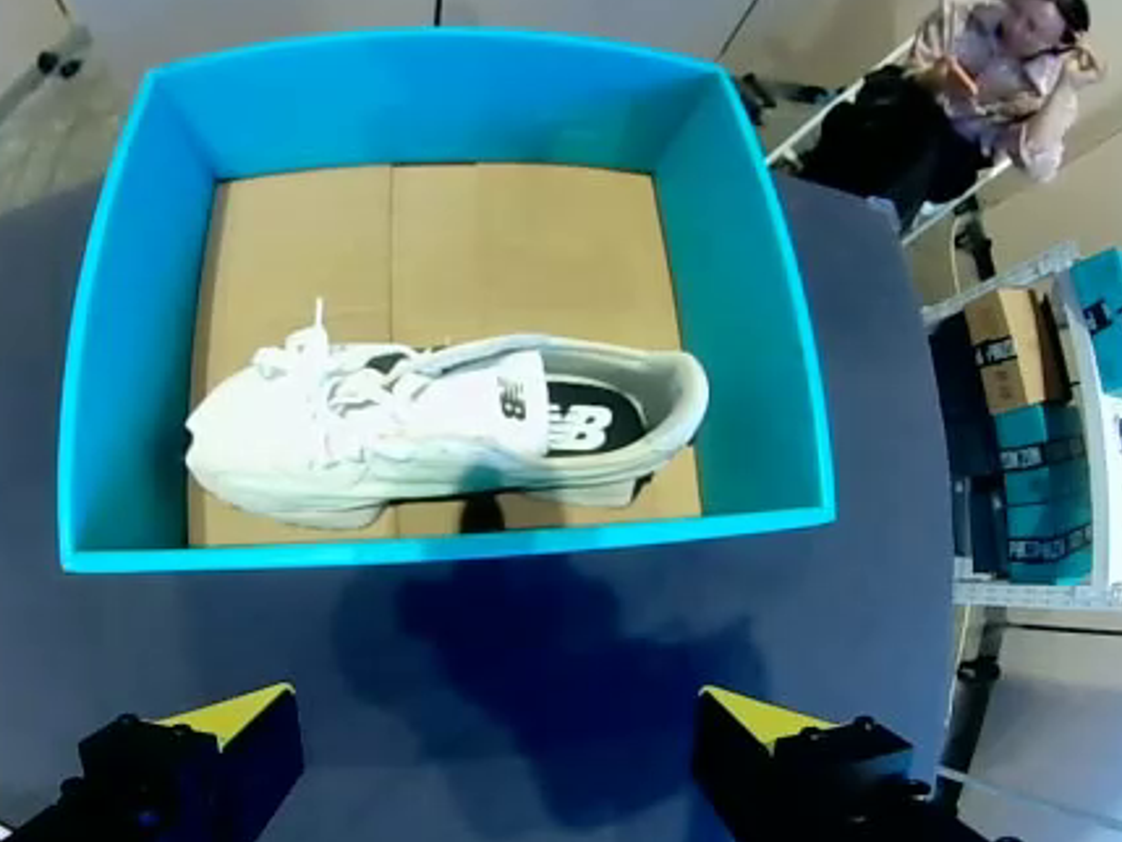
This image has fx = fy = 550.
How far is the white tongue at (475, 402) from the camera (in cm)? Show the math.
True span: about 6.4 cm
Endpoints: (414, 402), (547, 402)
Span in the image = 547 - 414 = 133 px
Depth = focal length * true span / span in the image = 550 * 6.4 / 133 = 26.5 cm
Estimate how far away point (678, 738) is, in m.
0.362
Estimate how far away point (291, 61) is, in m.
0.238
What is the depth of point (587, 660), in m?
0.358
